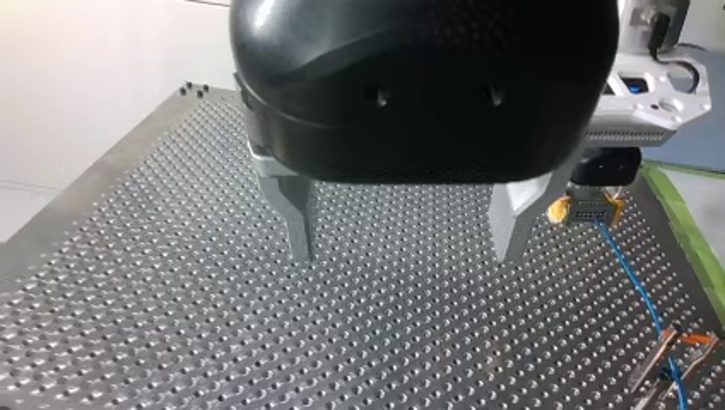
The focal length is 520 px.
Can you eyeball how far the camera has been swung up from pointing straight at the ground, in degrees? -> 56°
